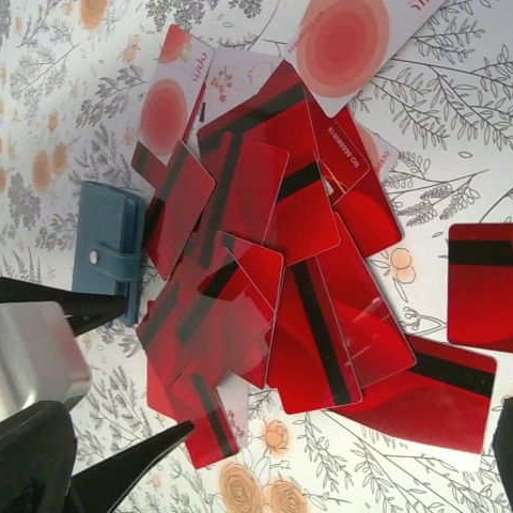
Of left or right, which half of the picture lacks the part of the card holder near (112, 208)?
Right.

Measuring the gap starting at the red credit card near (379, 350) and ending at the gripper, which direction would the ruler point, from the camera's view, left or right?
Left.

